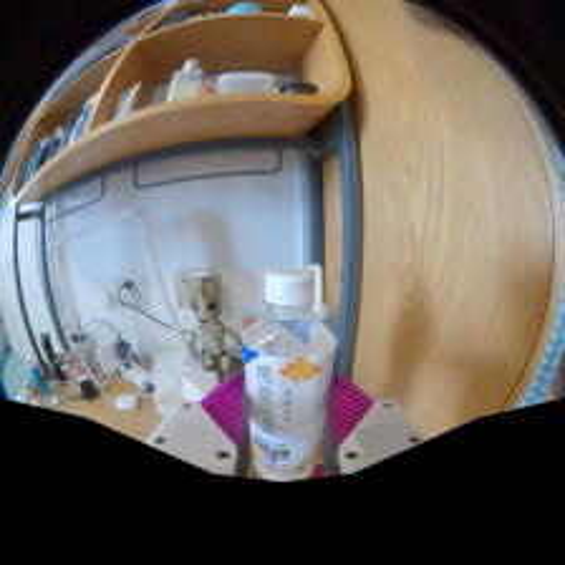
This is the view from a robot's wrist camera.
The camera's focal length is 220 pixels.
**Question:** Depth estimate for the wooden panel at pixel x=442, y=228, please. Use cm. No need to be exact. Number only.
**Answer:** 18

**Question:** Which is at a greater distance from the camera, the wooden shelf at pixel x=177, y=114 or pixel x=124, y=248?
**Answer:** pixel x=124, y=248

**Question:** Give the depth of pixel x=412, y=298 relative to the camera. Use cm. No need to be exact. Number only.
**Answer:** 24

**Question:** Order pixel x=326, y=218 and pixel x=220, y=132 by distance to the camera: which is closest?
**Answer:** pixel x=220, y=132

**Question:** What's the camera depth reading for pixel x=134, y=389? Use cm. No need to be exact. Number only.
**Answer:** 38

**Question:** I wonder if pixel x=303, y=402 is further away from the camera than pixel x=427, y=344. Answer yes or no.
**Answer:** No

